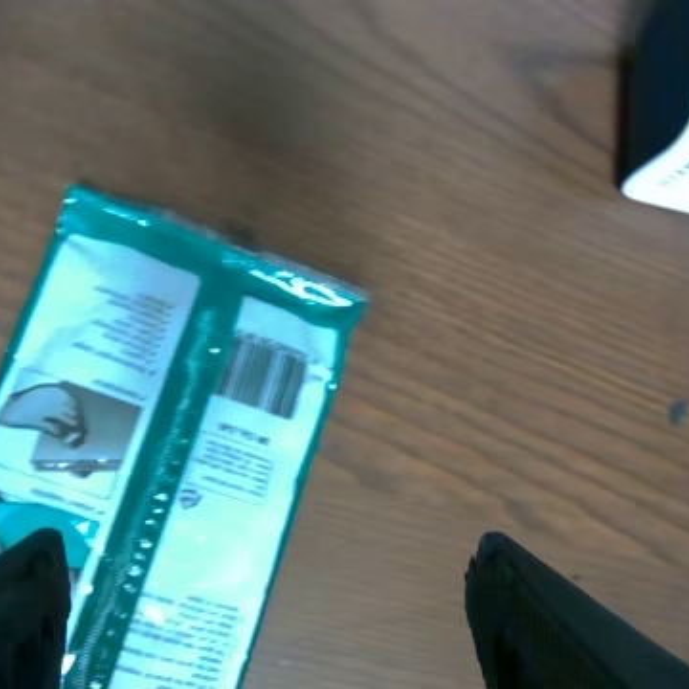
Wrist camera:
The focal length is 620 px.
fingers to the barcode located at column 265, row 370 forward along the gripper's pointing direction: 0.166 meters
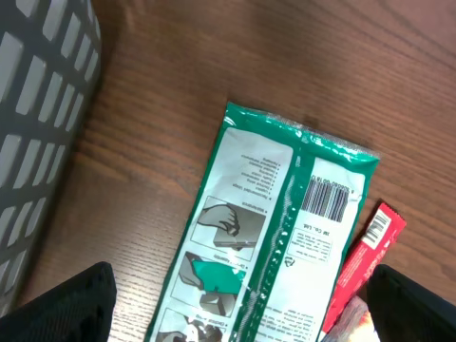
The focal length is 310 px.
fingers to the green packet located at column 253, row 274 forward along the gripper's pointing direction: 0.116 meters
